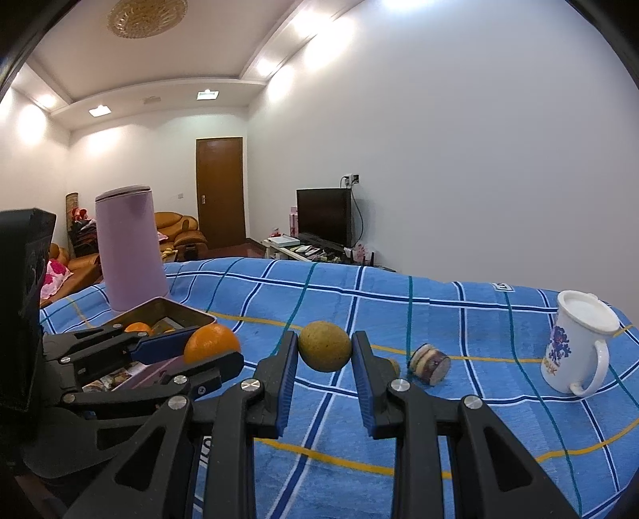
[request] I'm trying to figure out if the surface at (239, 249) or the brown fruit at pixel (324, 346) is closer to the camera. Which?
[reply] brown fruit at pixel (324, 346)
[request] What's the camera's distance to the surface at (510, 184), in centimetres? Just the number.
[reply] 83.6
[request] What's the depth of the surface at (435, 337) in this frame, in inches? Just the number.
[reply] 11.1
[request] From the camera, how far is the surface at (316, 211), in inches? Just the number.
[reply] 80.3
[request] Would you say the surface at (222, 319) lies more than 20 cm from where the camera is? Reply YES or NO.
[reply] YES
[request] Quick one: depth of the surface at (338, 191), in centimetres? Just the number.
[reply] 175.0
